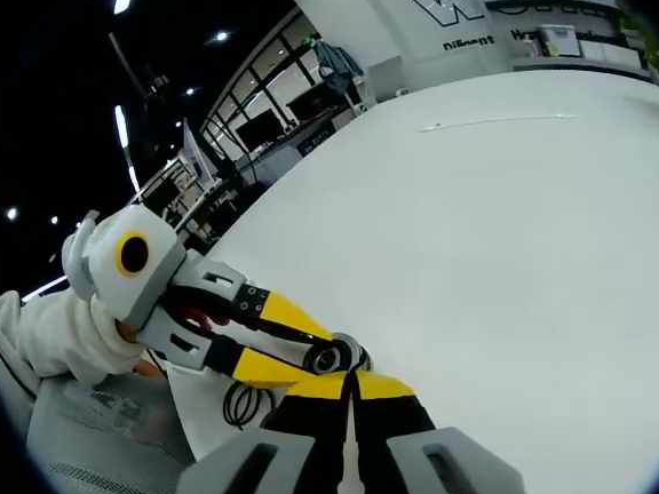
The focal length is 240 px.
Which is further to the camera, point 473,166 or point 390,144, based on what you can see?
point 390,144

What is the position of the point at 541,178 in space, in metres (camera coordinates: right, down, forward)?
(0.196, -0.068, 0.155)

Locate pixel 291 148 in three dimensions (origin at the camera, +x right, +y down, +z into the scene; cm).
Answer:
(-34.4, -87.2, 199.7)

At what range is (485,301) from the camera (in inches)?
4.79

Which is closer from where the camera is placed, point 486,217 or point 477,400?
point 477,400

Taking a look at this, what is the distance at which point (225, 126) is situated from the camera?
441.0 centimetres

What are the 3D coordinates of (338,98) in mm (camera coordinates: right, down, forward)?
(67, -1537, 2178)

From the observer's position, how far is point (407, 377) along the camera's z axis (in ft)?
0.383

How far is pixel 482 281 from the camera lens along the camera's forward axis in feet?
0.435

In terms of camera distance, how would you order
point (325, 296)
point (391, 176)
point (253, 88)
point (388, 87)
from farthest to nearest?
point (253, 88)
point (388, 87)
point (391, 176)
point (325, 296)

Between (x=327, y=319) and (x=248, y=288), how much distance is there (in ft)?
0.226

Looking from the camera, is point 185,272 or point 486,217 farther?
point 486,217

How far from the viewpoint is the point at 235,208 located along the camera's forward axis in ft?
9.887

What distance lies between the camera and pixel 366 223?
0.857ft

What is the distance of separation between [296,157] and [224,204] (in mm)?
1529

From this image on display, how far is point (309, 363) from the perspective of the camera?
5.45 inches

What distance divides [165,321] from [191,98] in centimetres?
492.0

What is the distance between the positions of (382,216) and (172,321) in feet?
0.715

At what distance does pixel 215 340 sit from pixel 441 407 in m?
0.133

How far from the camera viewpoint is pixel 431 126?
1.305 feet

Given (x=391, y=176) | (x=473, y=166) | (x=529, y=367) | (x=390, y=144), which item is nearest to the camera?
(x=529, y=367)

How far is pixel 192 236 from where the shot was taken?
10.163 feet

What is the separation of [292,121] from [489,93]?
288.5cm
